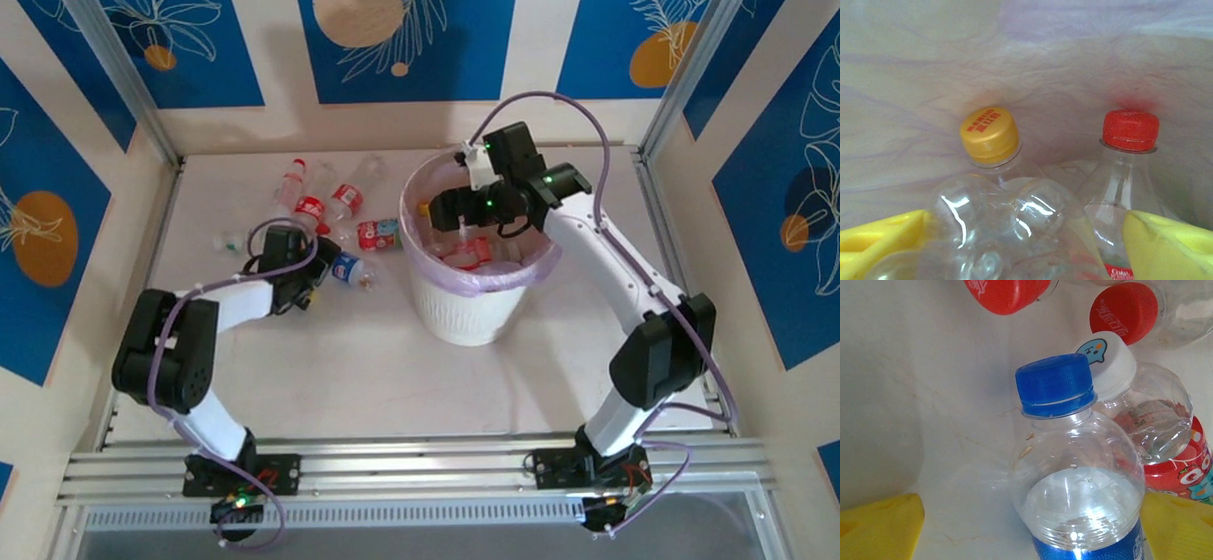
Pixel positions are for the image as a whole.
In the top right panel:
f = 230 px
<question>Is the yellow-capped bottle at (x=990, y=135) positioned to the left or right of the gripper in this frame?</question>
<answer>Left</answer>
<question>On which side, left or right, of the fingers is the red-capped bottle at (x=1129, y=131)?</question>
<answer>Right</answer>
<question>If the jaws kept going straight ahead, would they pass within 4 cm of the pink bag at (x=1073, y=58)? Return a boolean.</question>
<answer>False</answer>
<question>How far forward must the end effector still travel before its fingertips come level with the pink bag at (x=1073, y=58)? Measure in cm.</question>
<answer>About 4.7 cm</answer>
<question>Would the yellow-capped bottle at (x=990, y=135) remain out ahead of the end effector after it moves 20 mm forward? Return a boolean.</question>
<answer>True</answer>
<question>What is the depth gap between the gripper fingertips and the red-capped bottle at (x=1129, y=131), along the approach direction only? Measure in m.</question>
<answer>About 0.049 m</answer>
